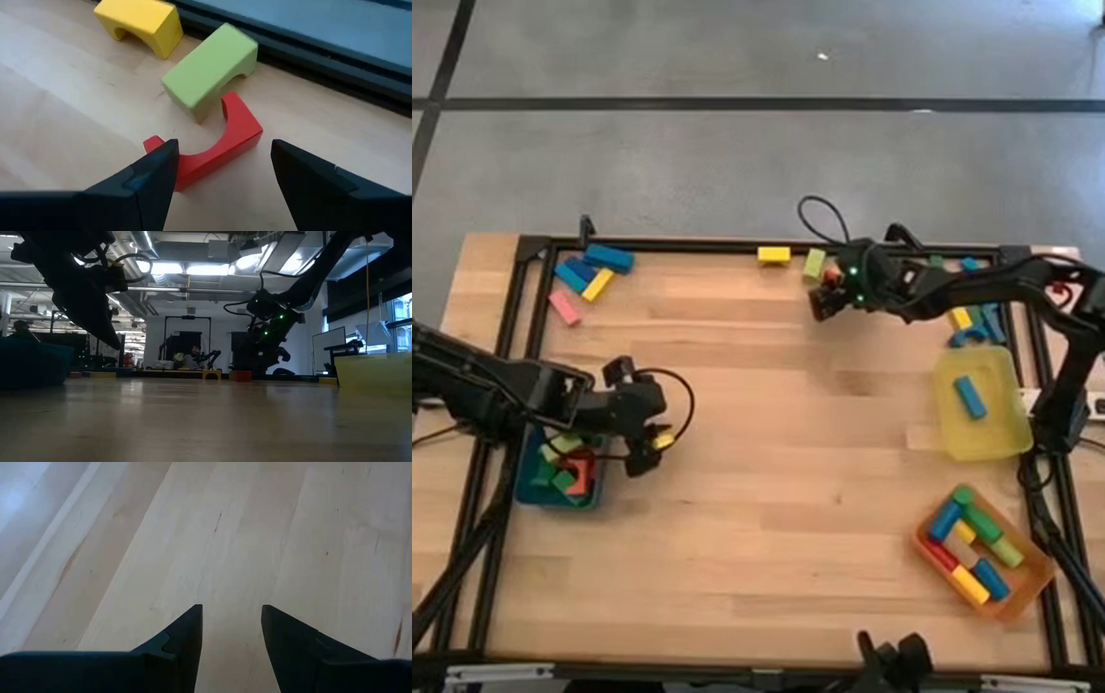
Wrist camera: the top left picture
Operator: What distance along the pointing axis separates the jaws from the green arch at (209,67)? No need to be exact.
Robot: About 3cm, forward only.
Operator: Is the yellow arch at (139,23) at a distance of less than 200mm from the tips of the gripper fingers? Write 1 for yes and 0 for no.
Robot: 1
